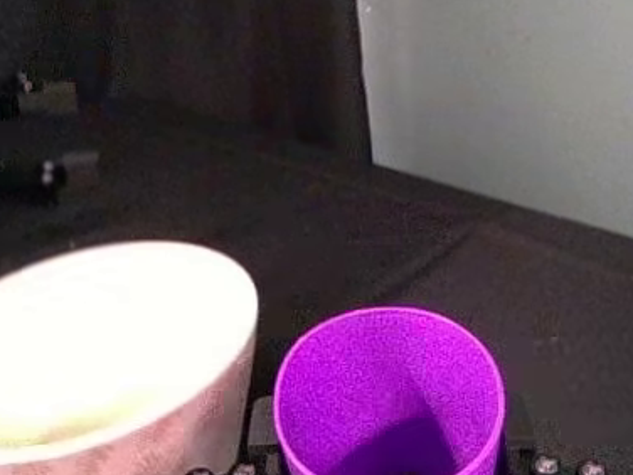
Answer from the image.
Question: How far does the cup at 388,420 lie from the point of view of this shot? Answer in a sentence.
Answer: That's 17.8 centimeters.

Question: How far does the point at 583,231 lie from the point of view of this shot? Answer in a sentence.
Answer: That's 42.5 centimeters.

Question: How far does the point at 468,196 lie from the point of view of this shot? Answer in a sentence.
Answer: That's 48.7 centimeters.

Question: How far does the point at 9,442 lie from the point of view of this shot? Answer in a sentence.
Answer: That's 29.1 centimeters.

